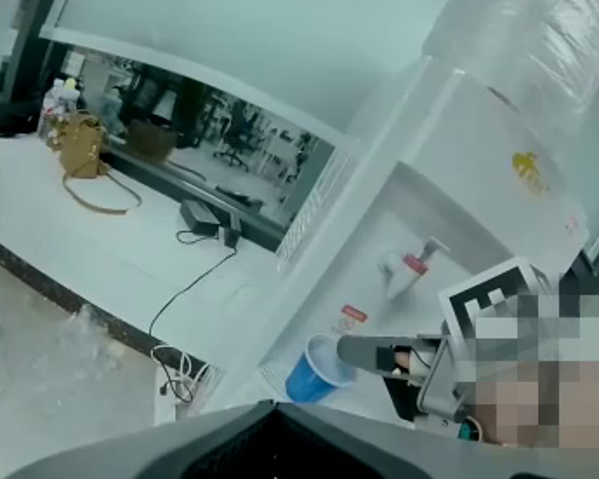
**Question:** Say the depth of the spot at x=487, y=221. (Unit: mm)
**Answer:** 242 mm

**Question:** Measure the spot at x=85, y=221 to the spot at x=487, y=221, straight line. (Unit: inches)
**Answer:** 30.6 in

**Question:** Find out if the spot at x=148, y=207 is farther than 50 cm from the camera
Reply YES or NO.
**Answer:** YES

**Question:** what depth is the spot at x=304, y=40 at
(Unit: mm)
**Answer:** 744 mm

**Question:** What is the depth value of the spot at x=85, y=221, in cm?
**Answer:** 53.9 cm

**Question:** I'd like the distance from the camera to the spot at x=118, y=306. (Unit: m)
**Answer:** 0.615 m

